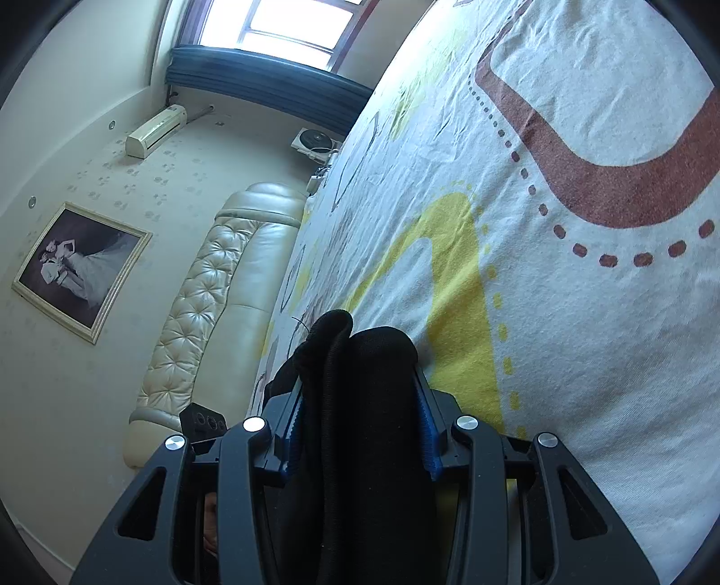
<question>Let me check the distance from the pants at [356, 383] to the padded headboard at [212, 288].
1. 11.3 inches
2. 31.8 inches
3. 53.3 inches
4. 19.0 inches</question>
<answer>3</answer>
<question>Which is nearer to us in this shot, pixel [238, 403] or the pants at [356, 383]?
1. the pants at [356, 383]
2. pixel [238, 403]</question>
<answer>1</answer>
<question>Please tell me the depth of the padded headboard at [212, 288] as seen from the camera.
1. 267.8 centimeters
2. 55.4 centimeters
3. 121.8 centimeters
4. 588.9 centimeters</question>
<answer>3</answer>
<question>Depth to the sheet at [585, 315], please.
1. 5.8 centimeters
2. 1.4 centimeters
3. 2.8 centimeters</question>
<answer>1</answer>
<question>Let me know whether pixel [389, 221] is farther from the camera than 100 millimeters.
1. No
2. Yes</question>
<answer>2</answer>
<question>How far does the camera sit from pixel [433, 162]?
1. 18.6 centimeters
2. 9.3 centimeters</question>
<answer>1</answer>
